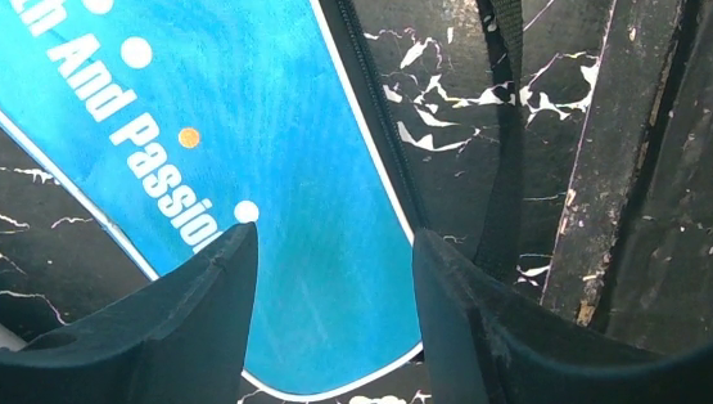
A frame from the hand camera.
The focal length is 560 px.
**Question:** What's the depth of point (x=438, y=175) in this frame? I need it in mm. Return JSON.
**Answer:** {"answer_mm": 245}

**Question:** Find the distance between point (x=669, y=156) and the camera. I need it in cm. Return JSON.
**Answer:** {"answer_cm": 25.0}

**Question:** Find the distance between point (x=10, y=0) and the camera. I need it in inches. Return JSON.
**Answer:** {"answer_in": 7.8}

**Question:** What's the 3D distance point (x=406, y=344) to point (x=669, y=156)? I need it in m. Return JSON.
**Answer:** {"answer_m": 0.144}

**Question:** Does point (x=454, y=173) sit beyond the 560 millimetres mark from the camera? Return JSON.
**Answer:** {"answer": false}

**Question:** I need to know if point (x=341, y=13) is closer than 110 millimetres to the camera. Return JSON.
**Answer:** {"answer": false}

